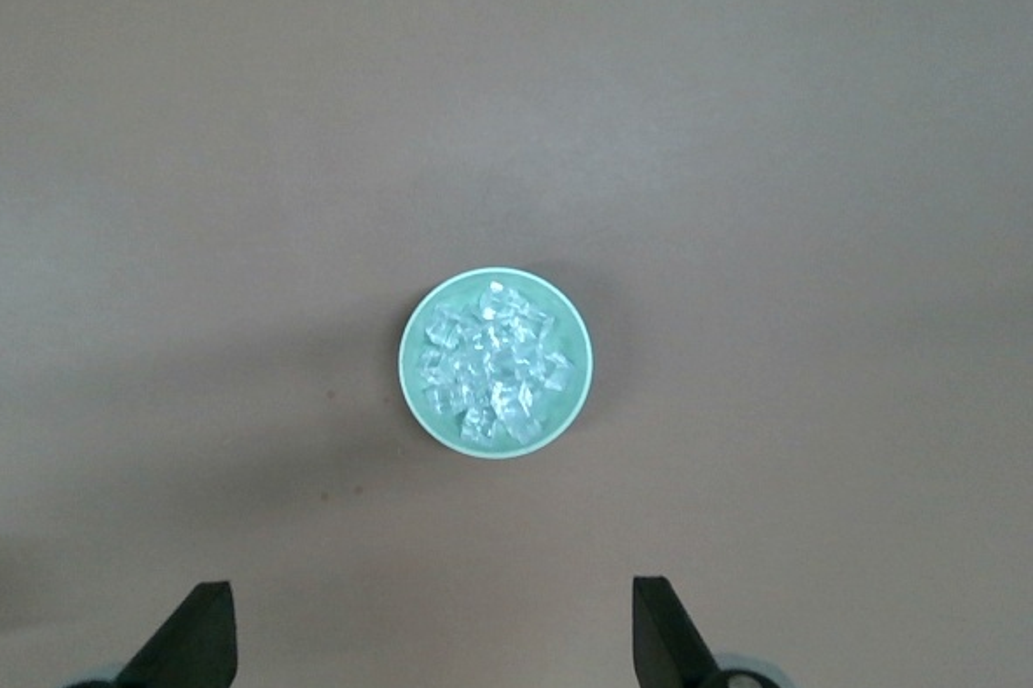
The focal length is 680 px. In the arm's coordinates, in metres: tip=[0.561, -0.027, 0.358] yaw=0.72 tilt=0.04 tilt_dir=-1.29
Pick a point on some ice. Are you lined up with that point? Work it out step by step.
Ice: pixel (492, 367)
Spot straight below the gripper: (466, 361)
Offset right in the image ~ 0.019 m
Offset up in the image ~ -0.005 m
Image right, in the arm's axes = (cos(yaw), sin(yaw)) = (cos(0.72), sin(0.72)) = (0.752, 0.659)
Image up, in the arm's axes = (-sin(yaw), cos(yaw)) = (-0.659, 0.752)
Move = offset right * image right + offset up * image up = 0.019 * (0.752, 0.659) + (-0.005) * (-0.659, 0.752) = (0.018, 0.009) m
New position = tip + move = (0.561, -0.027) + (0.018, 0.009) = (0.579, -0.018) m
Length of the move = sqrt(0.018**2 + 0.009**2) = 0.02012 m
Lined up (within 0.02 m)? 0.02012 >= 0.02, so no
